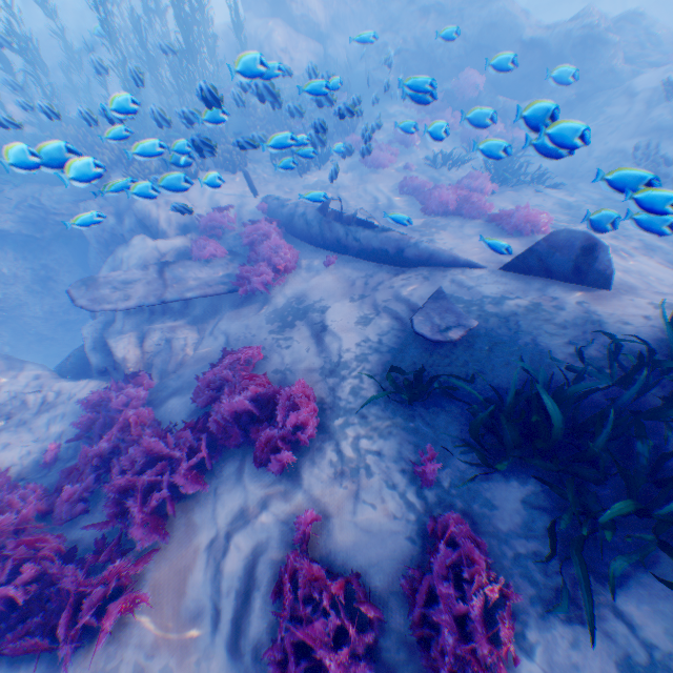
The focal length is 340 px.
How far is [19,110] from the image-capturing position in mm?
15180

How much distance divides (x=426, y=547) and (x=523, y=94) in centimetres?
1955

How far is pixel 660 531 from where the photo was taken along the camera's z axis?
10.00 feet

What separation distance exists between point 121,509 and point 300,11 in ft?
75.6

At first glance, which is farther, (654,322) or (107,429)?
(107,429)

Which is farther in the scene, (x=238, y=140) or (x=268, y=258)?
(x=268, y=258)

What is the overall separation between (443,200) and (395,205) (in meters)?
1.89

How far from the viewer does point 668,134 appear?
1160 cm

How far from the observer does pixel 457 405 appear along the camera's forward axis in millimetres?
4816

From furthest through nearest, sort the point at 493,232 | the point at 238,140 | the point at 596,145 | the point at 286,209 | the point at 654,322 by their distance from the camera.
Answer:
the point at 596,145
the point at 286,209
the point at 493,232
the point at 238,140
the point at 654,322

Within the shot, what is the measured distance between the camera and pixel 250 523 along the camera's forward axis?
168 inches

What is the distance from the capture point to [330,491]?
4.34 metres

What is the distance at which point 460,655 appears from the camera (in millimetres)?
2941

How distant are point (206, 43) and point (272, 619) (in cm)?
2011

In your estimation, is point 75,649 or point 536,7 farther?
point 536,7

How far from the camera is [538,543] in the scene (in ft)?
11.6

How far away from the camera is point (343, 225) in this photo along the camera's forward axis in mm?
9328

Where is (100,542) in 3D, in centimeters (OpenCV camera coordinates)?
(-312, 272, 445)

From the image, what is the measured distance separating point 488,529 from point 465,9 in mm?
22356

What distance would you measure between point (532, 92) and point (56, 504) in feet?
70.6

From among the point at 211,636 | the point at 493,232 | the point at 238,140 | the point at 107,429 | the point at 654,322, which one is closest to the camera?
the point at 211,636

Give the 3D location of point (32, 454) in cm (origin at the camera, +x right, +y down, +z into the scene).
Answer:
(-587, 228, 648)

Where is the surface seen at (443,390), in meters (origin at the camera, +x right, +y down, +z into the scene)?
(1.58, 0.80, 4.97)
